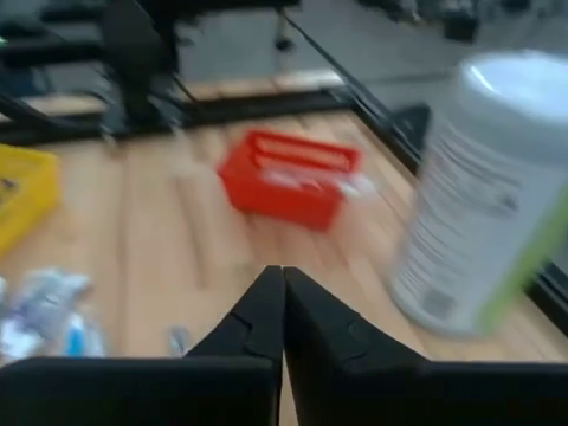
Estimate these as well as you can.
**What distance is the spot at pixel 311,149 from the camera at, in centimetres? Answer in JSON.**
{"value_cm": 50.4}

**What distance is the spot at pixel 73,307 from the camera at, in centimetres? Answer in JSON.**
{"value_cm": 35.0}

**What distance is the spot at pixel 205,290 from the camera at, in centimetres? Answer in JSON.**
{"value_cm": 37.6}

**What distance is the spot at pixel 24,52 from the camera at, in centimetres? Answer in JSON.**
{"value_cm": 74.3}

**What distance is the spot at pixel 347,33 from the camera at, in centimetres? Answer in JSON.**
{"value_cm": 406.2}

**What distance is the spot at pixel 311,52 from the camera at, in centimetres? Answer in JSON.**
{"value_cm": 361.2}

